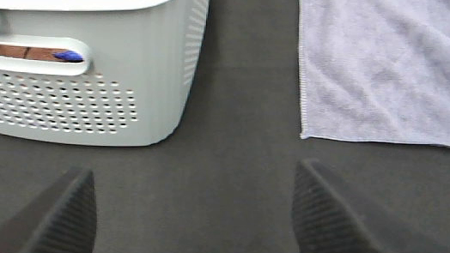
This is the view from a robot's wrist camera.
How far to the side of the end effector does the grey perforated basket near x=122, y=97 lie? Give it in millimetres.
51 millimetres left.
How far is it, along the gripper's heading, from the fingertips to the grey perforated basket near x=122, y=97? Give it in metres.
Approx. 0.206 metres.
